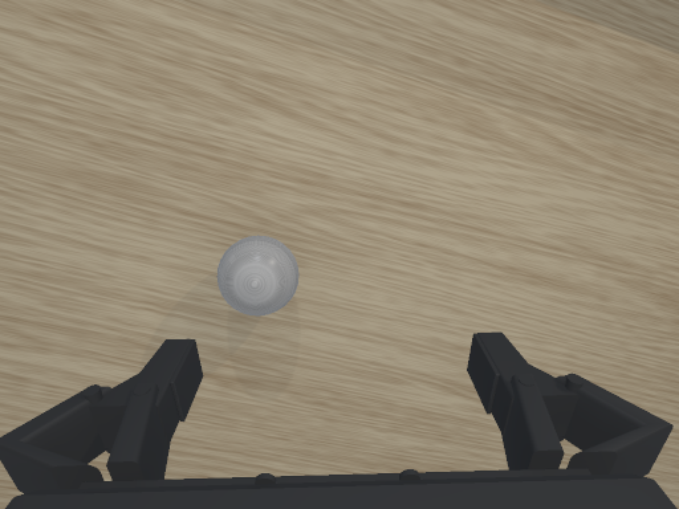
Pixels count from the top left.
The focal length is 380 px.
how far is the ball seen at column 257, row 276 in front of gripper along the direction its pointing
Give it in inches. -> Around 1.4 inches forward.
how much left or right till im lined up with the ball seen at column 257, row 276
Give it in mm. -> About 34 millimetres left.
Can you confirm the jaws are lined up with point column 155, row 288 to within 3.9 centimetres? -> No
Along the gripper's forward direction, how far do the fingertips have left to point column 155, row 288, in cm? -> 6.5 centimetres ahead.
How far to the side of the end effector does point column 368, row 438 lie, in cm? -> 2.0 centimetres right, roughly.
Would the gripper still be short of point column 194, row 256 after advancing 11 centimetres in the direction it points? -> No
